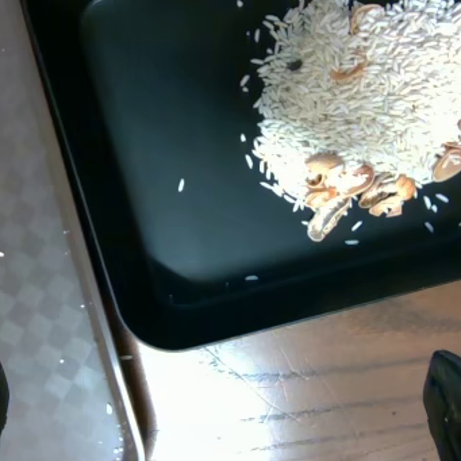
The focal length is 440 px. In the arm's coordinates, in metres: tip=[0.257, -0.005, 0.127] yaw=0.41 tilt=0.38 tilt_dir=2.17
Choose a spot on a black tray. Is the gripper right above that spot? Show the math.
Black tray: at (146, 52)
Where the gripper would land: (227, 282)
Gap right in the image ≈ -0.042 m
Gap up in the image ≈ 0.120 m
Image right, in the arm's axes = (cos(yaw), sin(yaw)) = (cos(0.41), sin(0.41)) = (0.917, 0.399)
Image up, in the arm's axes = (-sin(yaw), cos(yaw)) = (-0.399, 0.917)
Move = gap right * image right + gap up * image up = -0.042 * (0.917, 0.399) + 0.120 * (-0.399, 0.917) = (-0.086, 0.093) m
Target = tip + move = (0.257, -0.005) + (-0.086, 0.093) = (0.171, 0.088) m
Length of the move = sqrt((-0.086)^2 + 0.093^2) = 0.127 m
Lined up (within 0.02 m)? 0.127 >= 0.02, so no
